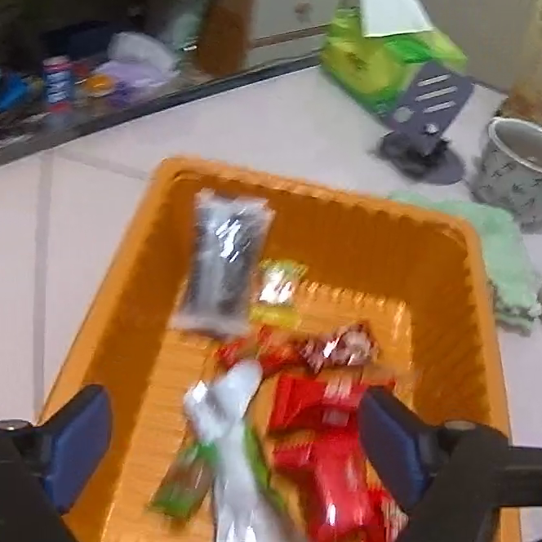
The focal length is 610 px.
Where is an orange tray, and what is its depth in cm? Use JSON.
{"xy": [471, 255], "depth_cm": 36.6}
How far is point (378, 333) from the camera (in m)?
0.394
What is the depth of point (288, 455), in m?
0.294
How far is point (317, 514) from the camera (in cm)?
26.6
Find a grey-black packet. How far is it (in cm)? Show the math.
Pixel: (222, 264)
Edge pixels: (209, 336), (237, 196)
Apparent size = sqrt((237 - 209)^2 + (336 - 196)^2) = 143 px
Real size ≈ 9.0 cm
Distance = focal length * real size / apparent size = 610 * 9.0 / 143 = 38.4 cm
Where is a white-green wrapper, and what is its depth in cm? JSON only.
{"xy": [233, 467], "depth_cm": 28.3}
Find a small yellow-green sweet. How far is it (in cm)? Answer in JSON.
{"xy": [277, 282], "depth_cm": 39.5}
